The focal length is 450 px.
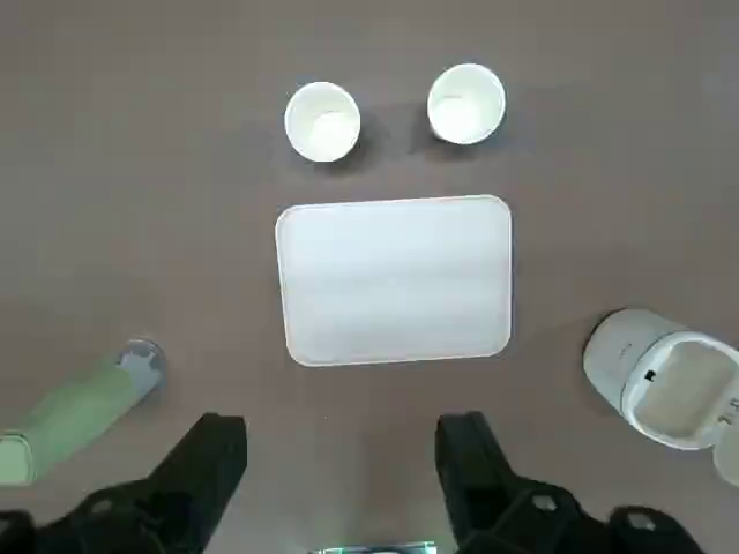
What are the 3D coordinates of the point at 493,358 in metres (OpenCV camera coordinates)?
(0.168, 0.107, 0.622)

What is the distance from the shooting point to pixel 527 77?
54.9 cm

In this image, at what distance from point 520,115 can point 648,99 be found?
0.160 meters

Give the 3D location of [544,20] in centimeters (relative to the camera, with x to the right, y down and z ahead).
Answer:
(20.8, -31.7, 53.6)

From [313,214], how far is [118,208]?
0.845ft

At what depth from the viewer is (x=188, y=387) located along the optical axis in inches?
24.90

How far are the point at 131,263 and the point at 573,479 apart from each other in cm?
70.5

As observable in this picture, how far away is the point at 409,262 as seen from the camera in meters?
0.592

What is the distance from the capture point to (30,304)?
0.609 metres

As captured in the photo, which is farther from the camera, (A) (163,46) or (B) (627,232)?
(B) (627,232)

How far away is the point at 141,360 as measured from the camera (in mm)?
588

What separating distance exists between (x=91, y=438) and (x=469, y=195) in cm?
52.4

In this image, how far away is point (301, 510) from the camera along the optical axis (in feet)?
2.211

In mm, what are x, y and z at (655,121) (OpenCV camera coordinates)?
(356, -202, 558)

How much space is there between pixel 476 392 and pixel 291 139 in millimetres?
419

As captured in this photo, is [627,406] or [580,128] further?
[580,128]

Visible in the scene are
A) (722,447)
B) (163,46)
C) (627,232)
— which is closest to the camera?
(722,447)

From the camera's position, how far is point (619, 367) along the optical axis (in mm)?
522

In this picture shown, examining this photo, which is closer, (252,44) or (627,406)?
(627,406)

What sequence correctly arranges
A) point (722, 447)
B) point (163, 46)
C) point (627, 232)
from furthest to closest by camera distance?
1. point (627, 232)
2. point (163, 46)
3. point (722, 447)

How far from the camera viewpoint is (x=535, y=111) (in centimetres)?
55.7

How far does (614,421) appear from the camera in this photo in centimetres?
64.2

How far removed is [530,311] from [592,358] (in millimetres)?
100
